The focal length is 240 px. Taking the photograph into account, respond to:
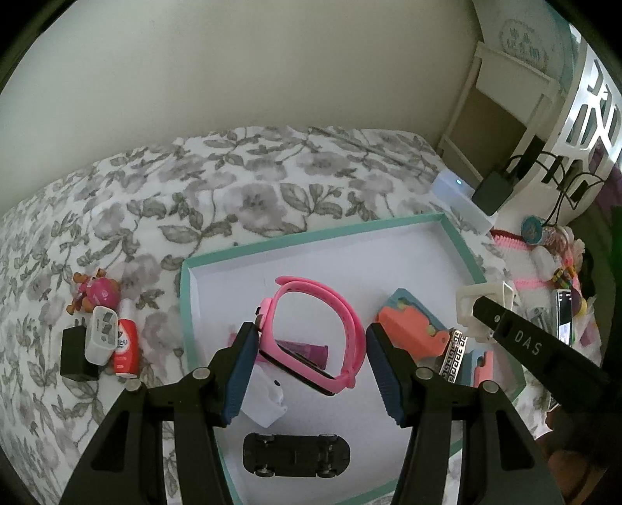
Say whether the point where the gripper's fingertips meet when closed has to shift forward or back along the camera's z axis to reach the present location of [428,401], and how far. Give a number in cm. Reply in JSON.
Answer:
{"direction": "back", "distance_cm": 7.1}

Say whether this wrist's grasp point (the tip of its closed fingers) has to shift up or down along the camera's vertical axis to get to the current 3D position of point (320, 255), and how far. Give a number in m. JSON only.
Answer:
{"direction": "up", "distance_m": 0.047}

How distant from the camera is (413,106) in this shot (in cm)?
38.7

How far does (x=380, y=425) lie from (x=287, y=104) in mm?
484

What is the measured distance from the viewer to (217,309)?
7.70 inches

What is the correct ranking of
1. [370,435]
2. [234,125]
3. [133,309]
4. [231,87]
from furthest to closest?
[234,125] → [231,87] → [133,309] → [370,435]

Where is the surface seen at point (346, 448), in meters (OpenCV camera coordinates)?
(0.025, 0.125, 0.129)

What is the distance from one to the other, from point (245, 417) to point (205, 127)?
1.494ft

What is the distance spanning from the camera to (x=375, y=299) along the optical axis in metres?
0.215

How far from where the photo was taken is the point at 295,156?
316mm

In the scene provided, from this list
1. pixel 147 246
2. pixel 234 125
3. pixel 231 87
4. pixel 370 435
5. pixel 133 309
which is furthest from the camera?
pixel 234 125

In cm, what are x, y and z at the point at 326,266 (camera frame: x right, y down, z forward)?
(1.5, -0.1, 22.7)

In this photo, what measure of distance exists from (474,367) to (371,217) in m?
0.199

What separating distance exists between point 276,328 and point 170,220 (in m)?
0.178

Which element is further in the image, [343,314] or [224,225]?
[224,225]

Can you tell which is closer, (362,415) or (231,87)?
(362,415)

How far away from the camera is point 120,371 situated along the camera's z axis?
0.460 feet

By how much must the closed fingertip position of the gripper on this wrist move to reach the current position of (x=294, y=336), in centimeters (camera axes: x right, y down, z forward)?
(-1.2, 2.2, 6.1)

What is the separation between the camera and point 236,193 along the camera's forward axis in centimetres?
25.7

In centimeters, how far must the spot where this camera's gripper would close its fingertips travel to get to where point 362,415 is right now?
9.9

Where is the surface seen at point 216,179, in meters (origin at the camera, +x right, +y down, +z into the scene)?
(-0.122, -0.115, 0.280)

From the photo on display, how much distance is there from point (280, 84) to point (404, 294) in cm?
39.4

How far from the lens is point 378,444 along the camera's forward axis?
149 millimetres

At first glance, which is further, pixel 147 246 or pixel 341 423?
pixel 147 246

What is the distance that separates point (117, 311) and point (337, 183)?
293 mm

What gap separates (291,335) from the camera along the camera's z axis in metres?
0.192

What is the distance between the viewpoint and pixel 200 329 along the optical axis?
0.183m
